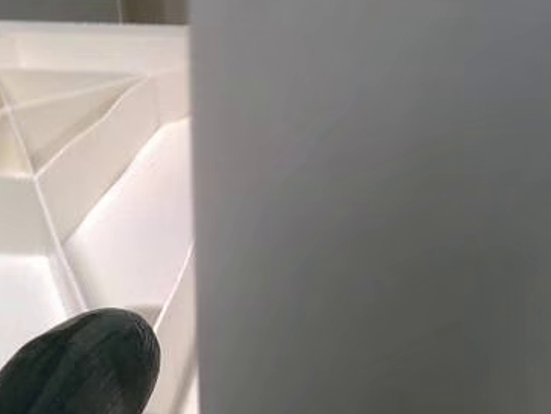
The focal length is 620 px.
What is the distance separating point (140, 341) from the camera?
0.091m

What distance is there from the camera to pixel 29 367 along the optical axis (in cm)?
6.8

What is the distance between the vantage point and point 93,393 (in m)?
0.073

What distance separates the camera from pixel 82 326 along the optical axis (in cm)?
8.1

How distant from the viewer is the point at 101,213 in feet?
0.982

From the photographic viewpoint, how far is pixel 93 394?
73mm

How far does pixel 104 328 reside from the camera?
0.083 metres

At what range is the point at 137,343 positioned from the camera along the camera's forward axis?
9.0 cm
